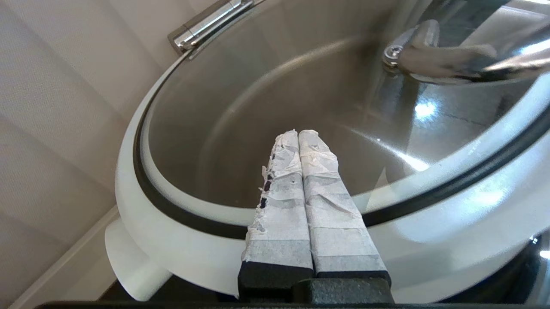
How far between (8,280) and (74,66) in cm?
23.3

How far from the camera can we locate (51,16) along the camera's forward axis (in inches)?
9.89

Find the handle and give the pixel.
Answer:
(429, 56)

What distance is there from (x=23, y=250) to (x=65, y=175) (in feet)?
0.286

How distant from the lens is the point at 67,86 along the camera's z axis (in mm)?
277

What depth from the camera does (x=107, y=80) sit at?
30.1cm

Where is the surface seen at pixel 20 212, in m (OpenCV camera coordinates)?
(-0.259, 0.055, 0.278)

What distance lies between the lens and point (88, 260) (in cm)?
30.1

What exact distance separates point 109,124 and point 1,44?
0.355ft

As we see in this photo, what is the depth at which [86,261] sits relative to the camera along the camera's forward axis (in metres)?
0.301

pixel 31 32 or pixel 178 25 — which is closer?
pixel 31 32

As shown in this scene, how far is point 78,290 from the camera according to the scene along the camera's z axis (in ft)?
0.934

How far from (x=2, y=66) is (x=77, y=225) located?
0.574 ft

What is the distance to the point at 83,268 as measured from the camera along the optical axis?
0.972ft

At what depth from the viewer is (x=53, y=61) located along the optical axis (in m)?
0.263

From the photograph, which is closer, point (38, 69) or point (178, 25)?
point (38, 69)

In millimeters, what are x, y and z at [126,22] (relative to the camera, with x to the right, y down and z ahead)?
(-161, -147, 297)
